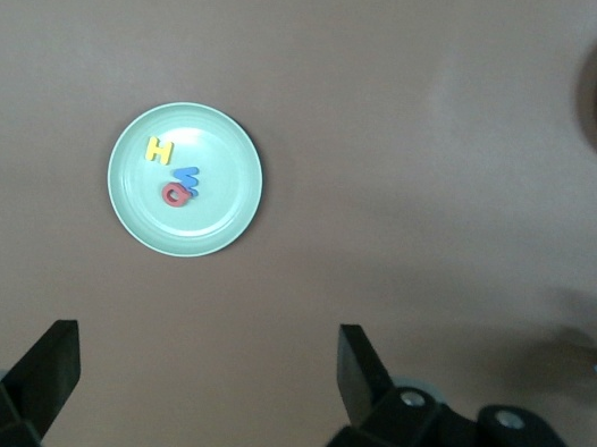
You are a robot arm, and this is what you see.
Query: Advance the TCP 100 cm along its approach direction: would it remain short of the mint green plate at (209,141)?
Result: no
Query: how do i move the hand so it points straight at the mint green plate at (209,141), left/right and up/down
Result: left by 2.7 cm, then up by 7.6 cm
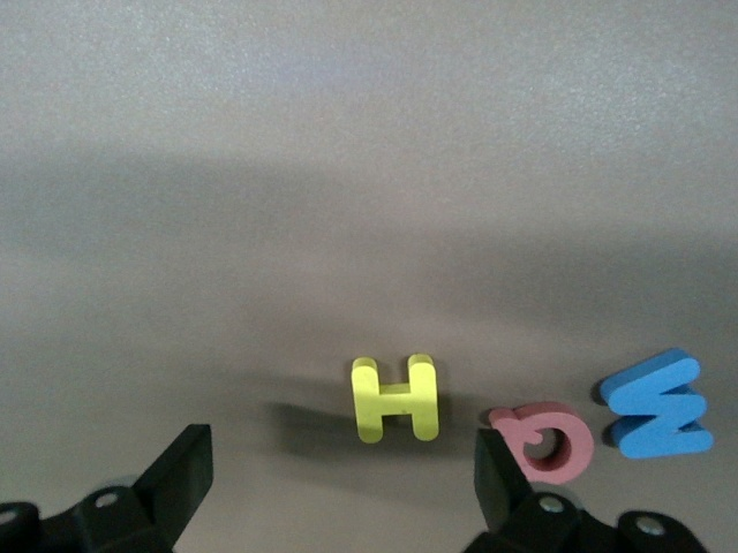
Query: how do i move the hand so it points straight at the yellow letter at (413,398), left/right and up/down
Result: right by 2.5 cm, then up by 2.1 cm
